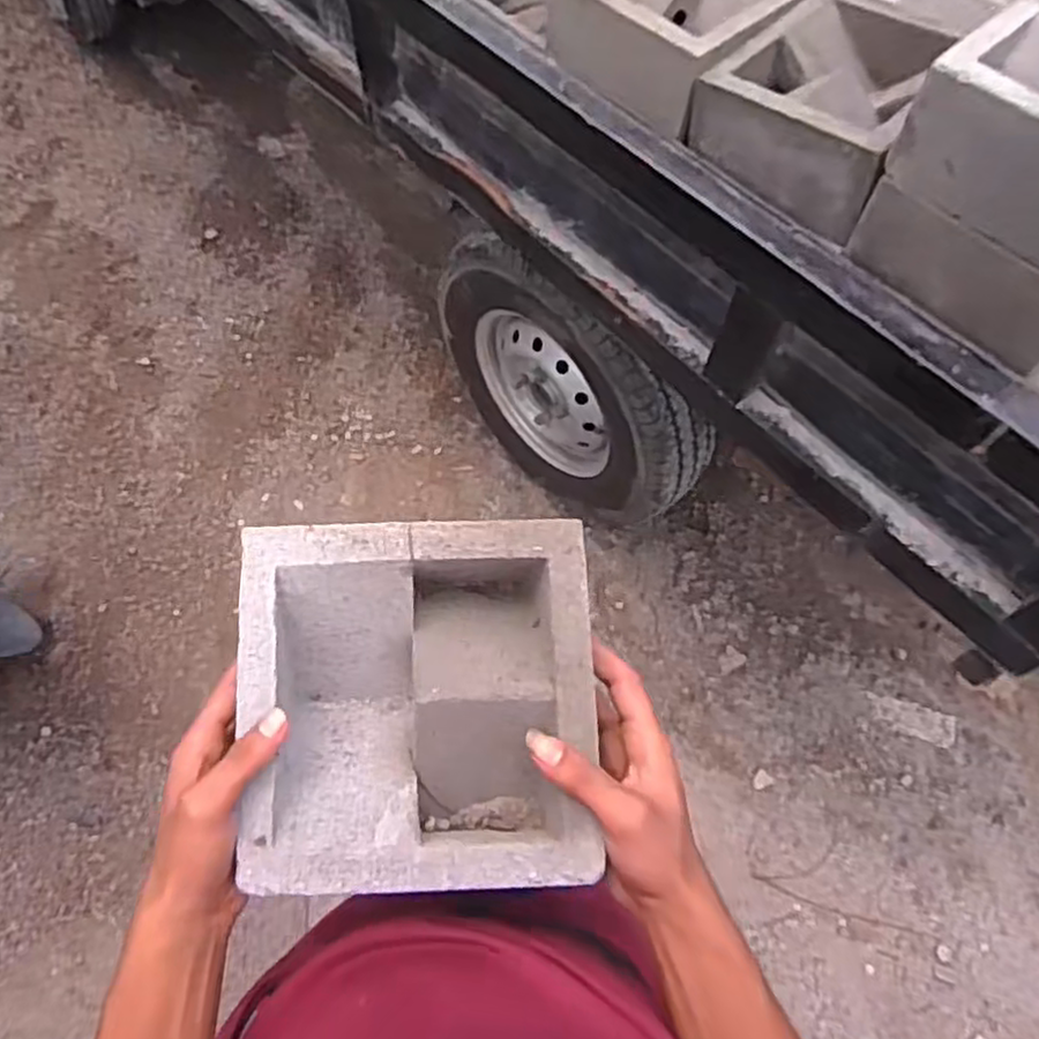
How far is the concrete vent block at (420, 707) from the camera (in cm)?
46.3
